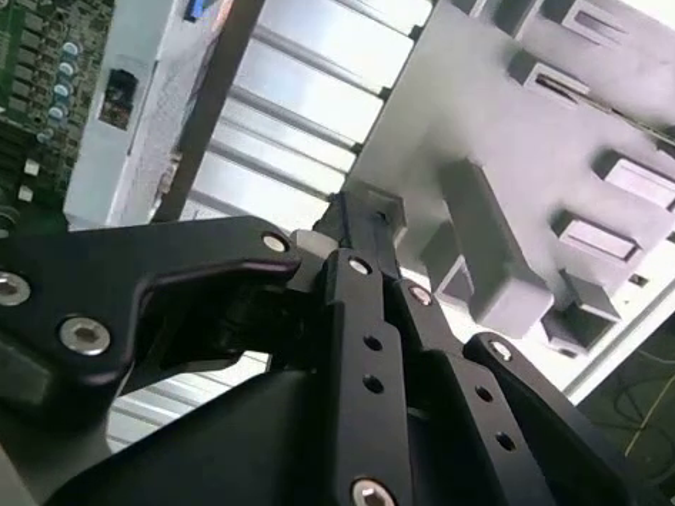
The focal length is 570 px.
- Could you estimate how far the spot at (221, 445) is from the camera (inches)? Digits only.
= 2.8
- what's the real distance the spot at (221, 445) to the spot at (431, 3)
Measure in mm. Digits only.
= 311
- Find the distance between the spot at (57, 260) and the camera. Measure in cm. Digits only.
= 8.2
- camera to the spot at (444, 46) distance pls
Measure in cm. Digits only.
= 33.2
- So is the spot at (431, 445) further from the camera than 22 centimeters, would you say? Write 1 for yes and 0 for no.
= 0
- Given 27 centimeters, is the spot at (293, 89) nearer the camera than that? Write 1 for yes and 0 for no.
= 0
